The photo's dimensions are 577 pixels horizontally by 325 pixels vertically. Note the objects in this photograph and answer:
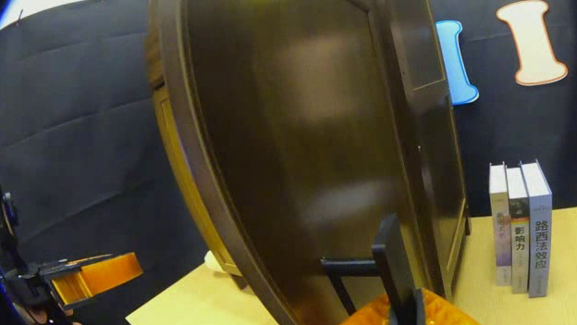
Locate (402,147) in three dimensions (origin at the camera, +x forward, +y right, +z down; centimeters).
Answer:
(29.6, 12.0, -1.8)

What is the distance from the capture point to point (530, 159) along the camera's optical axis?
0.634m

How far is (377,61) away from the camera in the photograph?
268 millimetres

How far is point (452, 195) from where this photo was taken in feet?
1.404

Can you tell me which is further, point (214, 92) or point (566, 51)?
point (566, 51)

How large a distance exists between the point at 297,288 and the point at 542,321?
1.348ft

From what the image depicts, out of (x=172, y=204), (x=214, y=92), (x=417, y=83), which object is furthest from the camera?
(x=172, y=204)

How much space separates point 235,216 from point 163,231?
140.8 centimetres

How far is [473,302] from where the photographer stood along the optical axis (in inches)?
14.43

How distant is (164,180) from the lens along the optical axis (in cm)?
143.0

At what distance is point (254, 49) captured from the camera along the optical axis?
0.128 m

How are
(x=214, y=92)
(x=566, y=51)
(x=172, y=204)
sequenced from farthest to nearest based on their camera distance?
(x=172, y=204) → (x=566, y=51) → (x=214, y=92)

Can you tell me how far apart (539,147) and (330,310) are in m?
0.831

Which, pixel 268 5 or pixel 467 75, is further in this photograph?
pixel 467 75

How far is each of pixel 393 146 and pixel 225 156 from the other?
0.685ft

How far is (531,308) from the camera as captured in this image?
286 mm

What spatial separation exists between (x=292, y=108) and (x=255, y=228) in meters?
0.070

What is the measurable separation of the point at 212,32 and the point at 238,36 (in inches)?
0.59

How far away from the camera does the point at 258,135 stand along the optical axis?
0.128 m

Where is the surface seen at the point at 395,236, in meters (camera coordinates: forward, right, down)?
(0.124, 0.047, 0.039)

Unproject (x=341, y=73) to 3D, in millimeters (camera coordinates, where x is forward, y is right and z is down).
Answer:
(201, 34, -71)

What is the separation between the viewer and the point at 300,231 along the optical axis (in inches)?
5.49

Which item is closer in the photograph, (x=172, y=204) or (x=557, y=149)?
(x=557, y=149)
